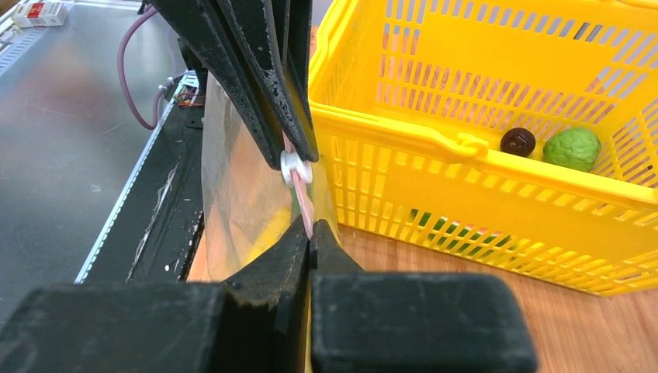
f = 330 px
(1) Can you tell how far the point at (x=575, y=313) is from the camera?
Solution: approx. 422 millimeters
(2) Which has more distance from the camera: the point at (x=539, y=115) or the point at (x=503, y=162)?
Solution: the point at (x=539, y=115)
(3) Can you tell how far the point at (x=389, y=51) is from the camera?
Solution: approx. 523 millimeters
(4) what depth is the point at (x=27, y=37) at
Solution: approx. 704 millimeters
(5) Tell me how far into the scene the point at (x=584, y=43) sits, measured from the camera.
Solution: approx. 441 millimeters
